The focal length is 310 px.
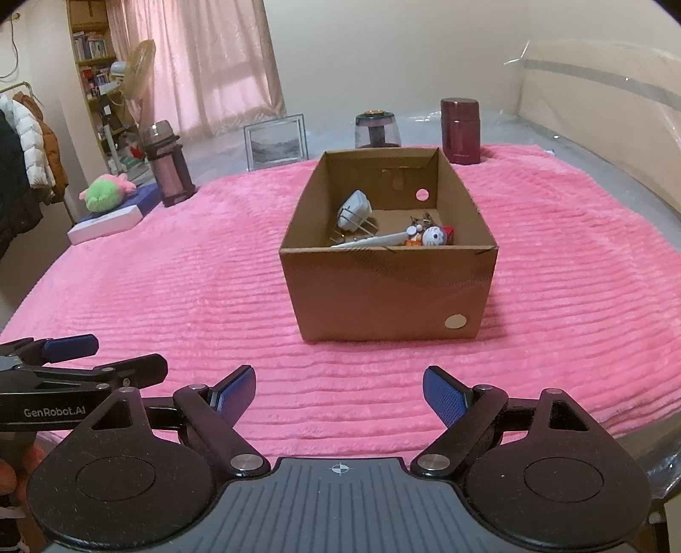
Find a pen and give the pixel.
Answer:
(370, 241)

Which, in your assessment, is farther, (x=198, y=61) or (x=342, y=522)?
(x=198, y=61)

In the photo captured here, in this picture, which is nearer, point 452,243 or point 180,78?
point 452,243

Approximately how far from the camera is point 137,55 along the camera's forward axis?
1.28 meters

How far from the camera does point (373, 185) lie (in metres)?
0.58

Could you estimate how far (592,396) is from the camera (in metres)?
0.26

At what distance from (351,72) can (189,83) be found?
1.42 m

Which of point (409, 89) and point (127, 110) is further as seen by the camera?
point (127, 110)

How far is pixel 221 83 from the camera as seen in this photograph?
187.1 centimetres

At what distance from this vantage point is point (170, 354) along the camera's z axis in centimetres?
40.9

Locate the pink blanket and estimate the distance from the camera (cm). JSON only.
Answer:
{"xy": [170, 289], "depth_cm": 54.3}

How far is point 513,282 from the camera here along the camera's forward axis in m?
0.42

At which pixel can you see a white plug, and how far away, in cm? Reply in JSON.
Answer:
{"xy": [354, 212], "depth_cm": 53.8}

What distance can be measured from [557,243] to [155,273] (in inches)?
31.37

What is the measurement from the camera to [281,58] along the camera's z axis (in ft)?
4.03

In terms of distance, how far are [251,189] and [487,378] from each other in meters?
0.75

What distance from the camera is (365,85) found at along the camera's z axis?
52.09 inches

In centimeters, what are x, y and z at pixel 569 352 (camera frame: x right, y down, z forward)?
(28.2, 7.3, 31.2)

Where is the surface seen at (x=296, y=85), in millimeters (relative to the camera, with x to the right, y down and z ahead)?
(-211, -1021, 1323)

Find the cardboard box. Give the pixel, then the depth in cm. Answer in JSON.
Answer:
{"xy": [390, 289], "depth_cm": 32.1}

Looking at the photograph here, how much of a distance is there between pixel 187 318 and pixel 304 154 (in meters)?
0.75
